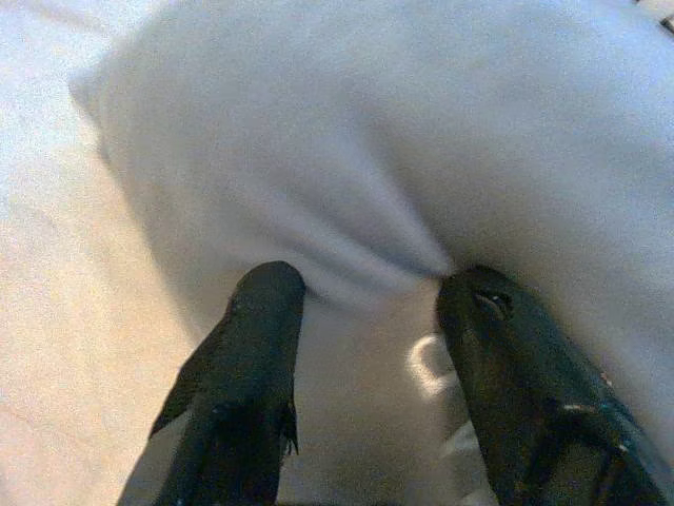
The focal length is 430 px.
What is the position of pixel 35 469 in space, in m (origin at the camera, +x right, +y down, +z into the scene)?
(-0.125, 0.087, 0.176)

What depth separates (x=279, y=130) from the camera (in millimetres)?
103

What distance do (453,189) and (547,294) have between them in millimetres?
27

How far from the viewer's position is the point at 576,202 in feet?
0.255

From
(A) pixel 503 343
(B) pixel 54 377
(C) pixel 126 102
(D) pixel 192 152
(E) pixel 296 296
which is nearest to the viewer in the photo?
(A) pixel 503 343

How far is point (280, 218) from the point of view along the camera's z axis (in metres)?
0.105

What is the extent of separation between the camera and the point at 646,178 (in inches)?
2.95

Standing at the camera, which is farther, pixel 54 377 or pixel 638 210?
pixel 54 377

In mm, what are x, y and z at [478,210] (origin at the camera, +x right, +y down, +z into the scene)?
(28, -9, 87)

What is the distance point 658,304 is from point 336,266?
0.062m

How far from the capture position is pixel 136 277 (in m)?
0.235

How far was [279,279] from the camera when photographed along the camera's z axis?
3.76 inches

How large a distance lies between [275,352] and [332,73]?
6.3cm

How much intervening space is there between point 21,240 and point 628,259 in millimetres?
282

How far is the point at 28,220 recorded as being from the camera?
24.8 cm

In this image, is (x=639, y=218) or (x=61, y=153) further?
(x=61, y=153)

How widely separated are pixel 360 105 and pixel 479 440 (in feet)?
0.229

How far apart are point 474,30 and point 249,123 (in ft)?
0.184

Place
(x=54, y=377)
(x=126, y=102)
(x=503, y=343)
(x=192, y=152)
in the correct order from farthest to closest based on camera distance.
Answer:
(x=54, y=377)
(x=126, y=102)
(x=192, y=152)
(x=503, y=343)

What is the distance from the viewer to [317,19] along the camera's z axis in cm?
10.0

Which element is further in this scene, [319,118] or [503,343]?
[319,118]

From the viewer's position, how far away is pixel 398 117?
0.090m

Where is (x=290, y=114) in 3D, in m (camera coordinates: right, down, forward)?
(-0.012, -0.033, 0.101)
